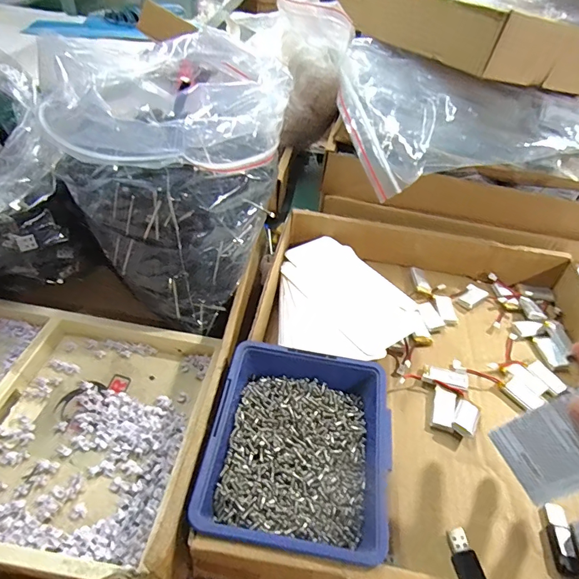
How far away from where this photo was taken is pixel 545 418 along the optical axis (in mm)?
269

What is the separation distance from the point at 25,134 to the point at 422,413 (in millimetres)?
427

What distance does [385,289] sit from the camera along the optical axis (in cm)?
44.2

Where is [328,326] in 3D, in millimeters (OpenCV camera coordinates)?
(39, 37, 403)

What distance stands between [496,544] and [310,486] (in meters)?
0.148

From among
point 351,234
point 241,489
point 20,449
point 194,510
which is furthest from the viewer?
point 351,234

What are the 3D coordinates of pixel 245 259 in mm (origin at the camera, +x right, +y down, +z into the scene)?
(-43, -29, 393)

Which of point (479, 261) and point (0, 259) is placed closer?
point (0, 259)

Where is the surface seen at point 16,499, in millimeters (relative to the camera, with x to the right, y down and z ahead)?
(-191, 147, 286)

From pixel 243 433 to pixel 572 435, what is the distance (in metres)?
0.220

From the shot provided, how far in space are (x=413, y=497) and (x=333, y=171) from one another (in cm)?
36.9

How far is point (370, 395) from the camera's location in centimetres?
32.6

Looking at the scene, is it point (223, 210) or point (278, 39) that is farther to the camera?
point (278, 39)

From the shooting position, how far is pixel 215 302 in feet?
1.277

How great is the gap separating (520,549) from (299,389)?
0.651ft

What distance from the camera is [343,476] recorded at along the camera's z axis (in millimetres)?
289

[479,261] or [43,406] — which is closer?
[43,406]

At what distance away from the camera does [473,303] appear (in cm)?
48.1

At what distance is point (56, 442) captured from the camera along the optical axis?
319 millimetres

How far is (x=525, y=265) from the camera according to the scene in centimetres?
49.4

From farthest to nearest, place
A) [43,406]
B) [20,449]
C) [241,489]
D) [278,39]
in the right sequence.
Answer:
1. [278,39]
2. [43,406]
3. [20,449]
4. [241,489]

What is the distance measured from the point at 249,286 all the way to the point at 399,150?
0.214m

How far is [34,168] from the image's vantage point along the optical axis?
0.363 meters
